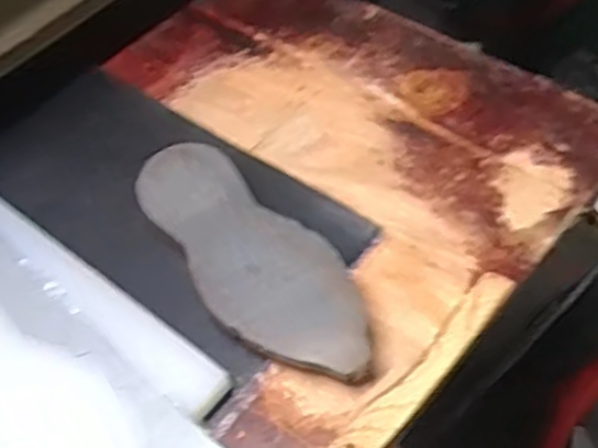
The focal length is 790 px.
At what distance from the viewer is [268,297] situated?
2.009 feet

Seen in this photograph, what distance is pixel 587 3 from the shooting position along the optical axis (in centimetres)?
176.8

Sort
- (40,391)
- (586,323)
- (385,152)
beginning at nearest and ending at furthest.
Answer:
(40,391) < (385,152) < (586,323)

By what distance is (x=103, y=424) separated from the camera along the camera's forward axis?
0.561 m

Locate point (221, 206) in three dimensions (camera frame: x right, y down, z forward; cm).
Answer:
(-6.6, -1.4, 66.6)

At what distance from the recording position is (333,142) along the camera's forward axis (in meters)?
0.737

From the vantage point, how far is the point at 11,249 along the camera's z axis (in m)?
0.652

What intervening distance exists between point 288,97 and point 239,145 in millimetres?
77

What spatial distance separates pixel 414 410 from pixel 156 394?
0.187 meters

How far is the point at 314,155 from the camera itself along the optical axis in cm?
73.7

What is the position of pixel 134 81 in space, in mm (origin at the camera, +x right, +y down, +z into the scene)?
(-170, -147, 815)

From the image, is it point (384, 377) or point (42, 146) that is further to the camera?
point (42, 146)

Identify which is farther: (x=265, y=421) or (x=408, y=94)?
(x=408, y=94)

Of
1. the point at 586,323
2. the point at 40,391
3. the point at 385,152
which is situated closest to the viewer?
the point at 40,391

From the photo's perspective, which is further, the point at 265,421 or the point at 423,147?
the point at 423,147

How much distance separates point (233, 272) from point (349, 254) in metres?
0.104

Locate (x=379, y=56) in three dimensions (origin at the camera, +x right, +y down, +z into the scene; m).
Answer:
(0.083, -0.173, 0.812)

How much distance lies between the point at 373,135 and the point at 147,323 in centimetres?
28.0

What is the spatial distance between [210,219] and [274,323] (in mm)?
113

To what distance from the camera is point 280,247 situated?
0.631 meters

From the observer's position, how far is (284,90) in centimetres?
78.8

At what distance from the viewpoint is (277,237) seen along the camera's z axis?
2.092 ft

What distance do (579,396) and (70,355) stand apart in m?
0.585
